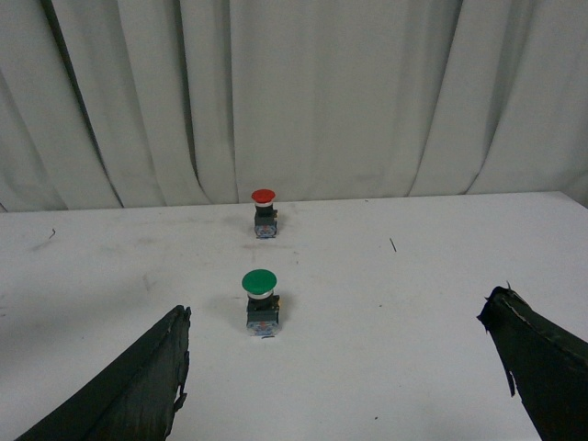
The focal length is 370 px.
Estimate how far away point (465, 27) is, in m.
0.53
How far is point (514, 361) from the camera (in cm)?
9.0
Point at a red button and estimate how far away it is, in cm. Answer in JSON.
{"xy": [262, 197], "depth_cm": 58.4}
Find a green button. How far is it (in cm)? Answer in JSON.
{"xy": [258, 282], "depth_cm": 40.0}
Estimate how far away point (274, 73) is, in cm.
56.7
